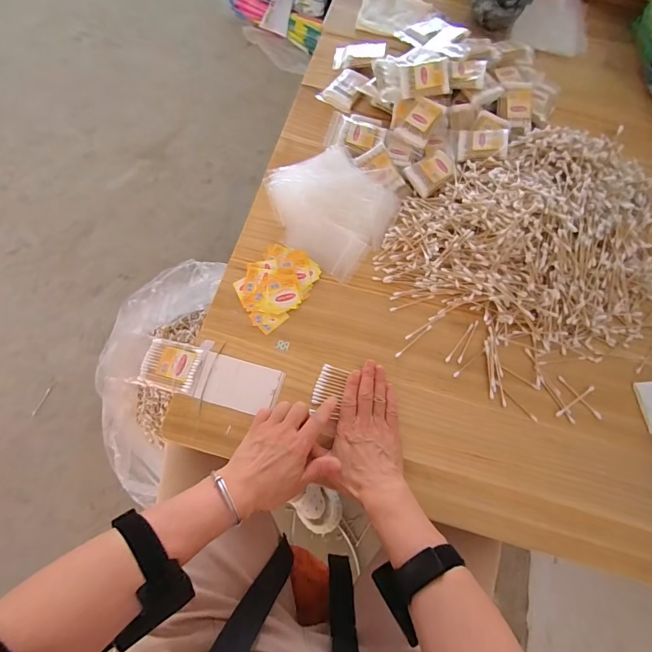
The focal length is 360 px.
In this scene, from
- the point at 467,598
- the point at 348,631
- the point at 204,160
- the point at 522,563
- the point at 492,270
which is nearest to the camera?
the point at 467,598

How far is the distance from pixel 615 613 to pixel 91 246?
57.96 inches

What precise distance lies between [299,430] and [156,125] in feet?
4.722

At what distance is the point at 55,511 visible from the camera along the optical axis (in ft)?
3.024

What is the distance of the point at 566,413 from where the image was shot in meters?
0.465

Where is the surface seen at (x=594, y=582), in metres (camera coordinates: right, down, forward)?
(0.471, 0.450, 0.631)

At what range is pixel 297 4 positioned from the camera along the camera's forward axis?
1302 millimetres

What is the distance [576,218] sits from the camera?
0.492m

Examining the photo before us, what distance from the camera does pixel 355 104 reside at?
0.617 m

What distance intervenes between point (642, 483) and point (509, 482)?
0.160m

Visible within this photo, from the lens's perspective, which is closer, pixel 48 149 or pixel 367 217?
pixel 367 217

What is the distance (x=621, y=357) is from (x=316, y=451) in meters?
0.432

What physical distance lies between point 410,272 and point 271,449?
30.8 cm

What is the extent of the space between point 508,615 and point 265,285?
83.8 cm

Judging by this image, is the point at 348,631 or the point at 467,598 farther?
the point at 348,631

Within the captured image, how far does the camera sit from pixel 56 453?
94.2 cm

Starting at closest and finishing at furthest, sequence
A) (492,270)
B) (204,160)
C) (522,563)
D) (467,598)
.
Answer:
1. (467,598)
2. (492,270)
3. (522,563)
4. (204,160)

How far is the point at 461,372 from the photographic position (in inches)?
18.91

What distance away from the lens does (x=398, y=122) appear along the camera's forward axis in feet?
1.909

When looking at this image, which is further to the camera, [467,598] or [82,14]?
[82,14]

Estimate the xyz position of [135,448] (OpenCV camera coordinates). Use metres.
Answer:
(-0.407, 0.261, 0.756)

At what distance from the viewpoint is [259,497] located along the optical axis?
0.361 meters

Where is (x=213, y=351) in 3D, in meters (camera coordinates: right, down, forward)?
(-0.149, 0.033, 0.468)
